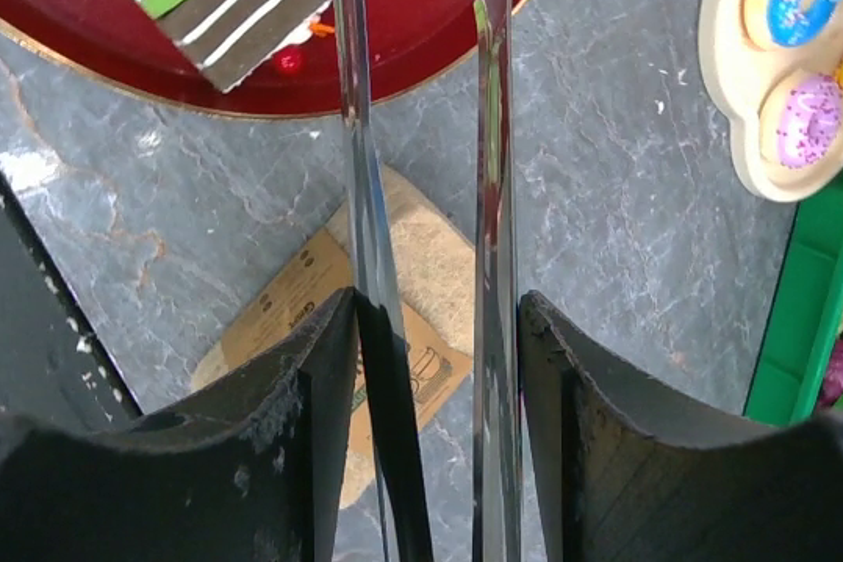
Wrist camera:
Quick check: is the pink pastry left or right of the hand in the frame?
right

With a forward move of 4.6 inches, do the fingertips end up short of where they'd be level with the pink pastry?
yes

